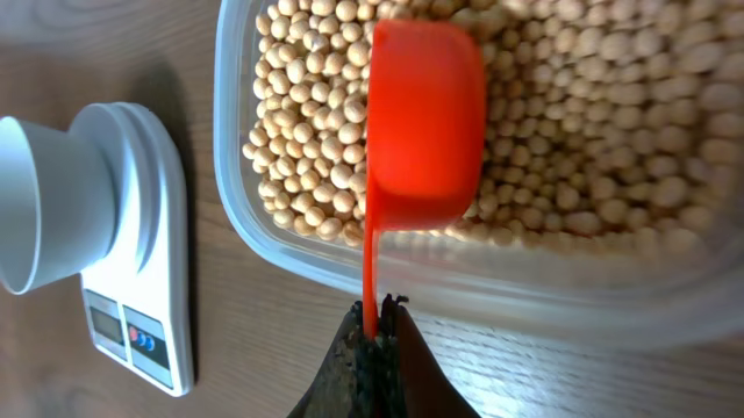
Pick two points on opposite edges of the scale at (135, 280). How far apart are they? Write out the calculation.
Actual size ≈ 21.9 cm
Edge pixels: (122, 104), (145, 380)
Size in the image = √((145 - 122)² + (380 - 104)²) = 277 px
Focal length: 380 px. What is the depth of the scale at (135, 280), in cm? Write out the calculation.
Depth = focal length · actual size / size in the image = 380 · 21.9 / 277 = 30.0 cm
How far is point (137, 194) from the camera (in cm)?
25.1
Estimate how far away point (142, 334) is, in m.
0.293
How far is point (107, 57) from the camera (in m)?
0.350
